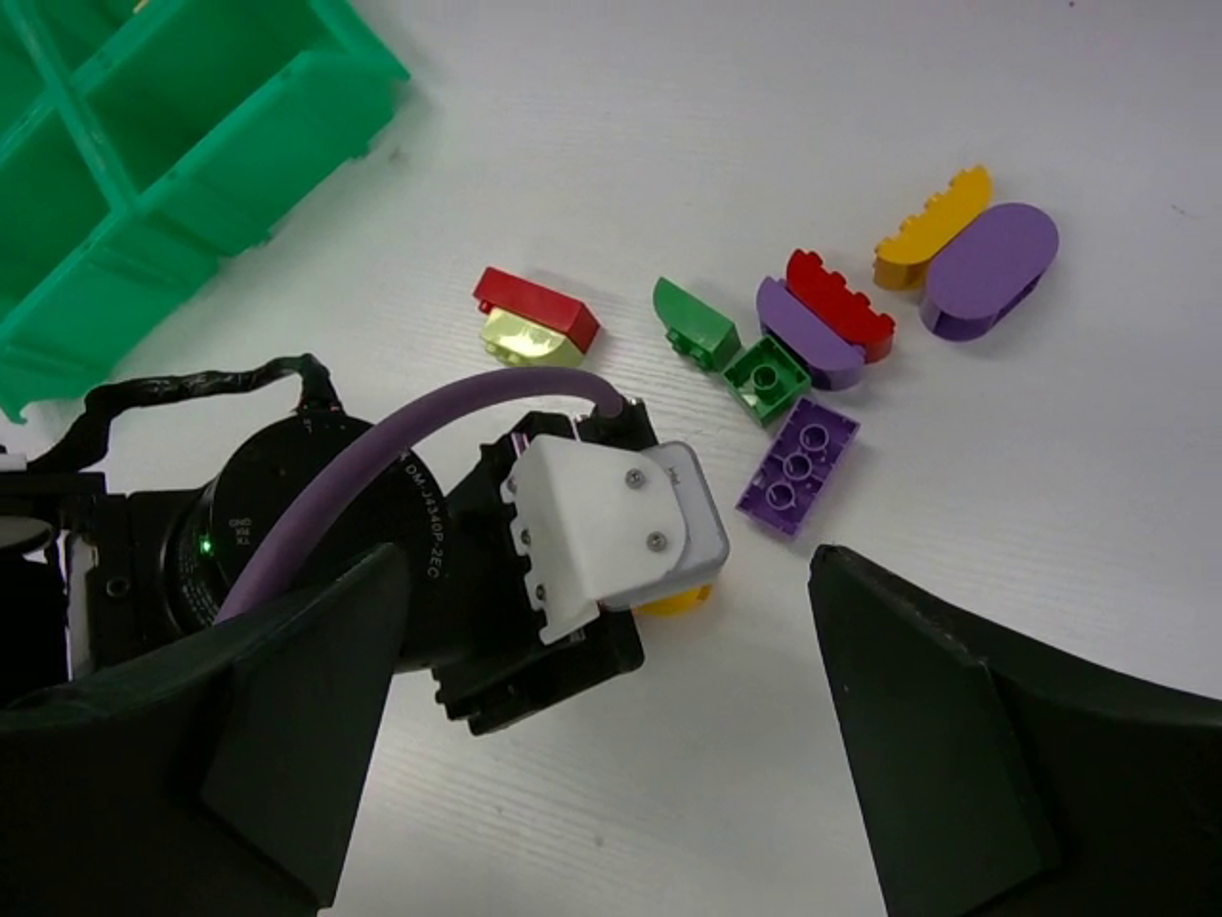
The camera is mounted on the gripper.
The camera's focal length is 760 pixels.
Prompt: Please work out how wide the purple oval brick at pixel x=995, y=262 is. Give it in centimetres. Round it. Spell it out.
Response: four centimetres

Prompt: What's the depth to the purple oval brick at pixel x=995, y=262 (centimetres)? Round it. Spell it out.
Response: thirty-four centimetres

